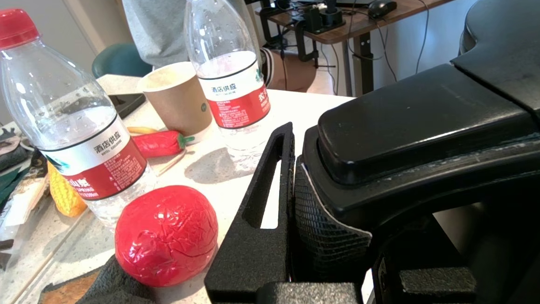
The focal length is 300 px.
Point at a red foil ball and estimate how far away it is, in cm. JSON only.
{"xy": [165, 235], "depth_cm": 22.3}
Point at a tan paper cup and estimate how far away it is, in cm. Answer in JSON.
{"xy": [176, 100], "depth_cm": 37.9}
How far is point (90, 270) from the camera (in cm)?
28.0
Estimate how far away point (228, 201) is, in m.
0.324
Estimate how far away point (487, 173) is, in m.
0.067
